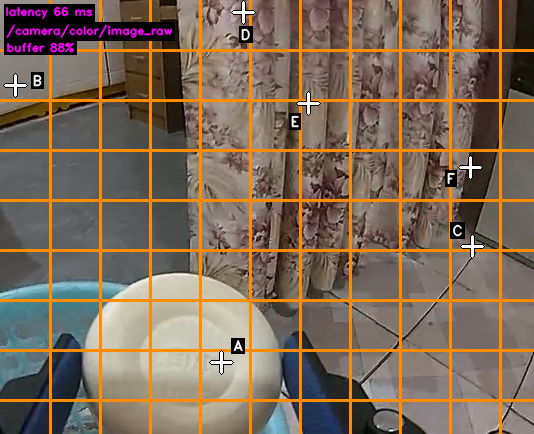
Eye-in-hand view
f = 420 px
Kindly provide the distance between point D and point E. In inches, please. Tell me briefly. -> Best guess: 8.1 in.
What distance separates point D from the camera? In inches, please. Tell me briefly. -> It's roughly 20.4 in from the lens.
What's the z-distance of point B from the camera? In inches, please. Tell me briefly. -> The camera is 81.8 in from point B.
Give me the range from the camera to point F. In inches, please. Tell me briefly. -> Somewhere near 52.0 in.
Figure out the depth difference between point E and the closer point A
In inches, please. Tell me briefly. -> I'd say 22.2 in.
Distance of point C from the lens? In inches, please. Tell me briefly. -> I'd estimate 48.9 in.
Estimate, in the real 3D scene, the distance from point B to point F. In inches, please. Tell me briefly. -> I'd say 93.8 in.
